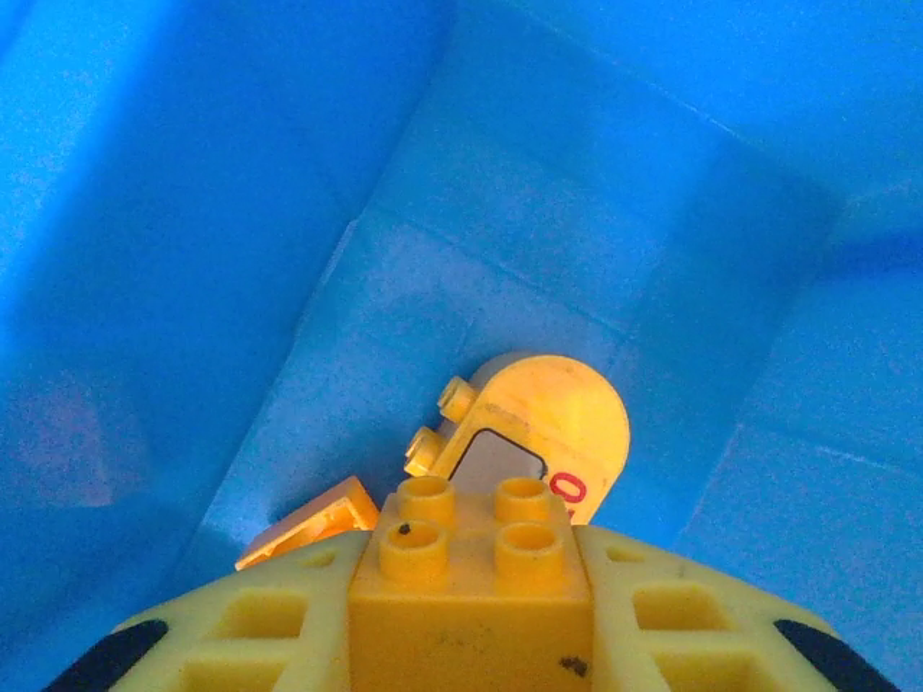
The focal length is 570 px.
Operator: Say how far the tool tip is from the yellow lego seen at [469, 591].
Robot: 0.025 m
